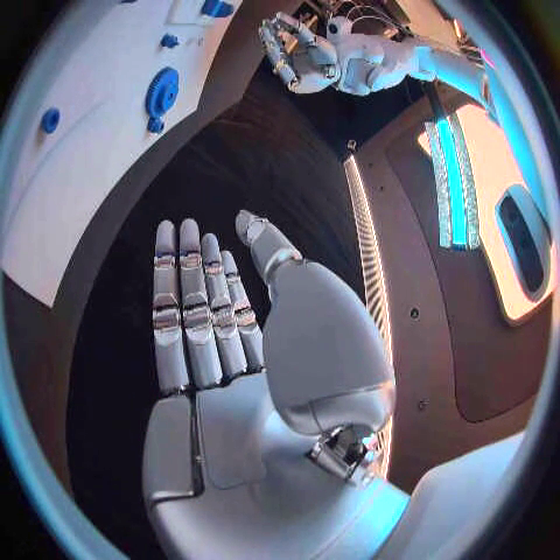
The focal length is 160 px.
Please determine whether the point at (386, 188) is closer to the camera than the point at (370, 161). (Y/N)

Y

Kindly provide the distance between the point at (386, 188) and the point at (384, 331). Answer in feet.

I get 4.8 feet.

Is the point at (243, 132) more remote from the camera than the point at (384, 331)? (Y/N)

N

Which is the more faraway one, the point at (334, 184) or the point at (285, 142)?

I think the point at (334, 184).

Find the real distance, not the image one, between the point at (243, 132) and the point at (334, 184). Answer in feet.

Close to 4.3 feet.

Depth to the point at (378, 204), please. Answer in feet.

Depth: 5.7 feet.

